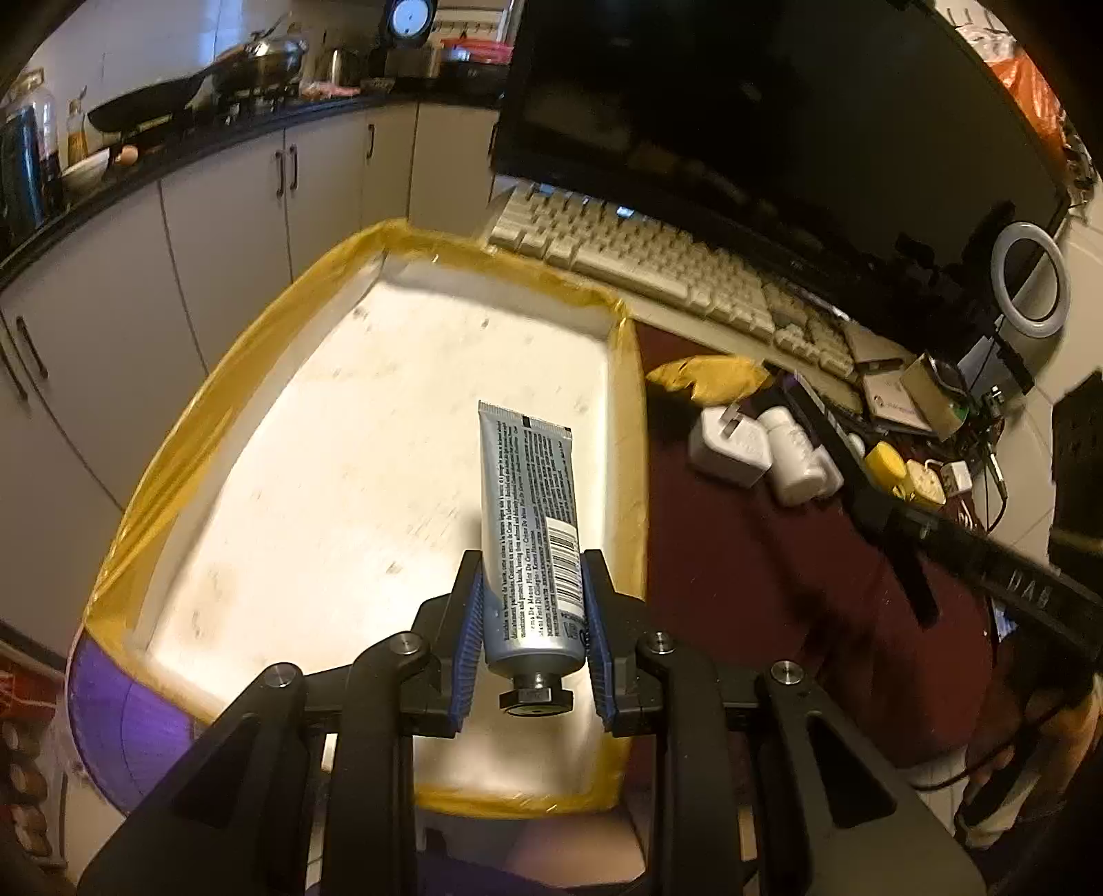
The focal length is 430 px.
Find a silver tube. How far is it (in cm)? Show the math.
Position in the image: (531, 524)
Edge pixels: (482, 559), (579, 557)
Size in the image = sqrt((579 - 482)^2 + (559 - 557)^2) = 97 px
Physical size ≈ 2.5 cm
Distance = focal length * physical size / size in the image = 430 * 2.5 / 97 = 11.1 cm
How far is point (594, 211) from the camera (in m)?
0.37
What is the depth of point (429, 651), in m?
0.08
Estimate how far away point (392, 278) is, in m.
0.27
